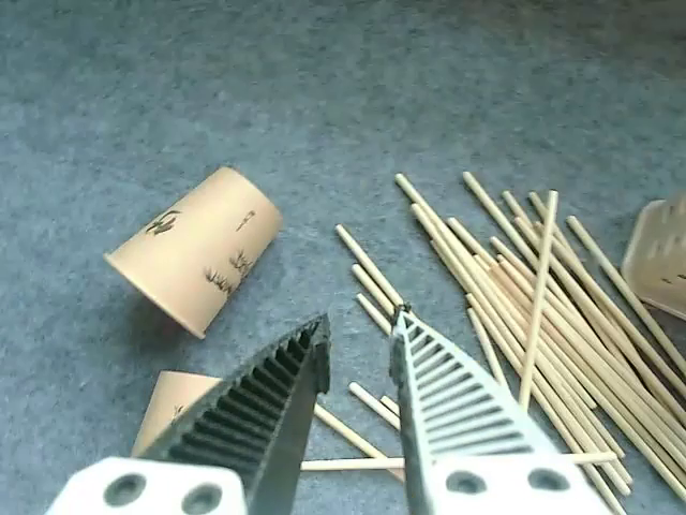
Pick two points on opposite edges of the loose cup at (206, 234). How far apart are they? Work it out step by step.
Physical size ≈ 8.5 cm
Edges: (150, 300), (251, 183)
Size in pixels = √((251 - 150)² + (300 - 183)²) = 155 px
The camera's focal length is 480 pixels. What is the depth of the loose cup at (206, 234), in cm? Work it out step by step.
Depth = focal length × physical size / size in pixels = 480 × 8.5 / 155 = 26.3 cm
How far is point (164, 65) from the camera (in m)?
0.363
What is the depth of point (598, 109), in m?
0.350
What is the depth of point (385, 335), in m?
0.313
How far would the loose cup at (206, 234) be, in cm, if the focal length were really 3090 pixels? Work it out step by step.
Depth = focal length × physical size / size in pixels = 3090 × 8.5 / 155 = 169.5 cm
